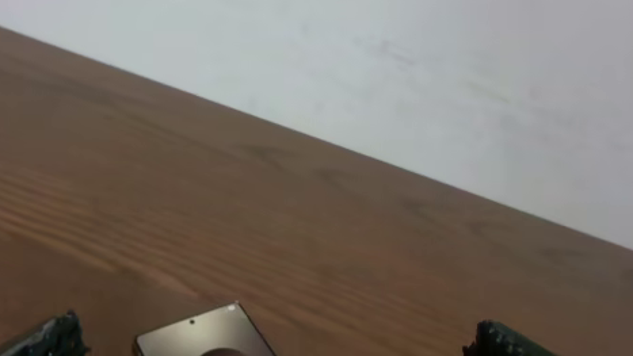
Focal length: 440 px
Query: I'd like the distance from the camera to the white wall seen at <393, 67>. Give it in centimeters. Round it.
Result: Roughly 58 centimeters.
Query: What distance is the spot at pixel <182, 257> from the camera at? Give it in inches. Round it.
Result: The camera is 13 inches from the spot at pixel <182, 257>.
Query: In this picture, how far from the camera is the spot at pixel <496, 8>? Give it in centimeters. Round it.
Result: Around 55 centimeters.
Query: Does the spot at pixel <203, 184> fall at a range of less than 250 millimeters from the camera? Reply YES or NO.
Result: NO
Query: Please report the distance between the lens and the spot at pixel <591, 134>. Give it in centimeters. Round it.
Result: Close to 64 centimeters.
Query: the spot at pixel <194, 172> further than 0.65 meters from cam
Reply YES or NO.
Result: NO
